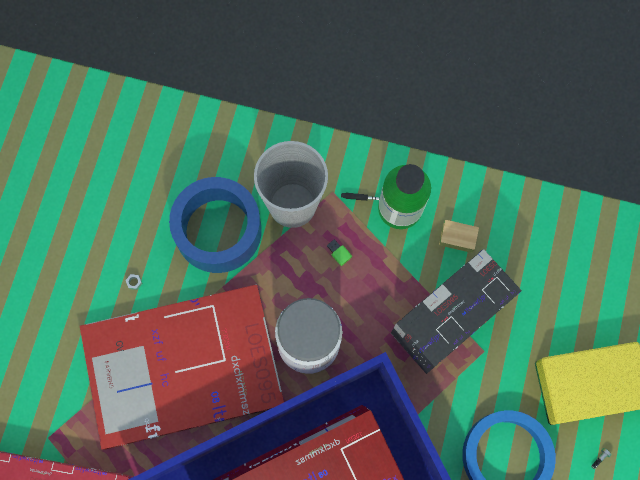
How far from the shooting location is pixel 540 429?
1.01m

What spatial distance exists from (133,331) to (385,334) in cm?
29.0

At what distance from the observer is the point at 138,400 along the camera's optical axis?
40.17 inches

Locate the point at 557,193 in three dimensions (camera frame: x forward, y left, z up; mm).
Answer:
(1104, -288, 56)

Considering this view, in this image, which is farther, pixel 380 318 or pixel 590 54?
pixel 590 54

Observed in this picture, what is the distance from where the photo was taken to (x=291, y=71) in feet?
6.69

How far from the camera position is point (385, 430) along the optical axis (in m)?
1.03

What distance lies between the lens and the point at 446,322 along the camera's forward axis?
0.99 m

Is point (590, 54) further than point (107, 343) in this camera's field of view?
Yes

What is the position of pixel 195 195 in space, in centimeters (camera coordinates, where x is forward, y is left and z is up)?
(105.0, 14.4, 5.1)

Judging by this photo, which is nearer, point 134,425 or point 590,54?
point 134,425

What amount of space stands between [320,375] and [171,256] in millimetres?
225

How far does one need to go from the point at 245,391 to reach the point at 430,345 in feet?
0.71

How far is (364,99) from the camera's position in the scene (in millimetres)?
2024

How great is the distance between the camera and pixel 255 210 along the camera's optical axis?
1.04 metres

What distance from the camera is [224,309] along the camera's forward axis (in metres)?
1.05

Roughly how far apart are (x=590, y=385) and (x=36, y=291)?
2.109 feet
